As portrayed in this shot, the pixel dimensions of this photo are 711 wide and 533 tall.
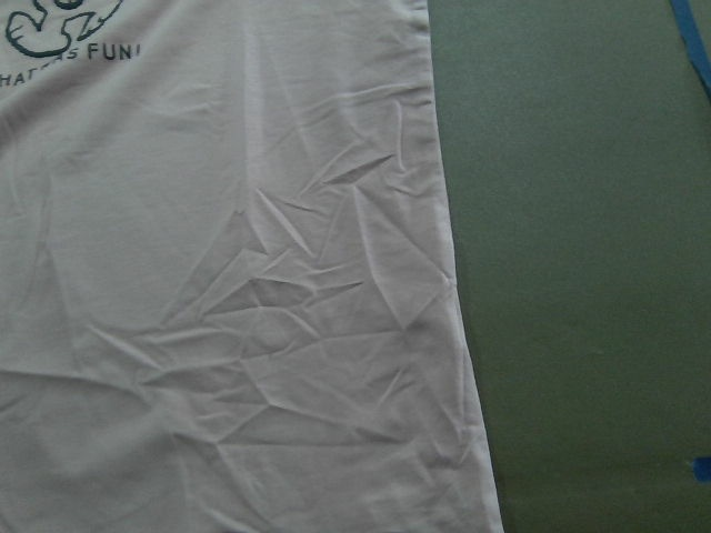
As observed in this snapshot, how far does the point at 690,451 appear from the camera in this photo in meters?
0.227

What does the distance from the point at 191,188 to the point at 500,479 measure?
0.222 meters

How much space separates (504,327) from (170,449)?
0.177 metres

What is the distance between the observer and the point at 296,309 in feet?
0.883

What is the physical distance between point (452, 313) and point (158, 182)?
0.604ft

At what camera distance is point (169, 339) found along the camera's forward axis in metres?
0.272

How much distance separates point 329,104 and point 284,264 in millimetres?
100

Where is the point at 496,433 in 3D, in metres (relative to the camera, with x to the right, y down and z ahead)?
(0.065, 0.079, 0.240)

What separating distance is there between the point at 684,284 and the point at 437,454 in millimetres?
145

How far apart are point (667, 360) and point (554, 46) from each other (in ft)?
0.594

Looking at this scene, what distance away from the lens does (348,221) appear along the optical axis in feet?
0.917

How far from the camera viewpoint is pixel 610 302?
25.0 centimetres

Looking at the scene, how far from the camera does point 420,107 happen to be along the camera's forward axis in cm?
29.4

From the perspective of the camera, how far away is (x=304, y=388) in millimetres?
257

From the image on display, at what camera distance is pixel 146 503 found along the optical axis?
0.250 metres

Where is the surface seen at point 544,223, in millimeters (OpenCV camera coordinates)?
(97, -21, 265)

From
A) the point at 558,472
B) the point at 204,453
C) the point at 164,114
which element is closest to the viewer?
the point at 558,472

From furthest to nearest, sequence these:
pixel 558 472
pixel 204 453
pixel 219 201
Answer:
pixel 219 201, pixel 204 453, pixel 558 472

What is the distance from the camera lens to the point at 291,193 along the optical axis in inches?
11.35

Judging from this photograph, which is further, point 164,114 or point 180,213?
point 164,114

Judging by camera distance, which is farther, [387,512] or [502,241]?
[502,241]

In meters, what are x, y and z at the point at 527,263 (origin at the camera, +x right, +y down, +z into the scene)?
(0.086, -0.001, 0.260)

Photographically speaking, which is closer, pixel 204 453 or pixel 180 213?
pixel 204 453
